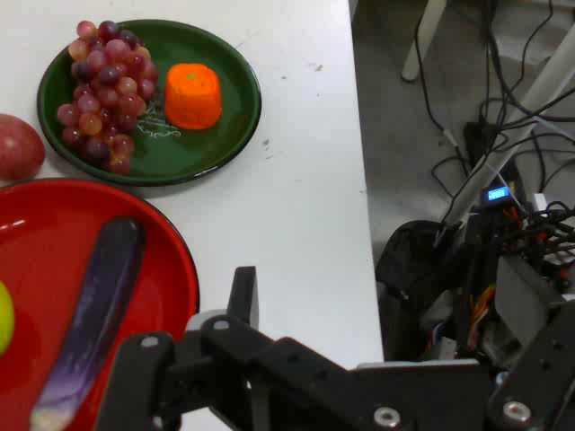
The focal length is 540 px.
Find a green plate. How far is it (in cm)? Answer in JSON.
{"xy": [172, 154], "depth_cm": 55.8}
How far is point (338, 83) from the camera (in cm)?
64.2
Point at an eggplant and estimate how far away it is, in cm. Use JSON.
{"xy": [110, 276], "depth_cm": 44.5}
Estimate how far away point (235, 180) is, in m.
0.553
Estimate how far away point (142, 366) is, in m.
0.116
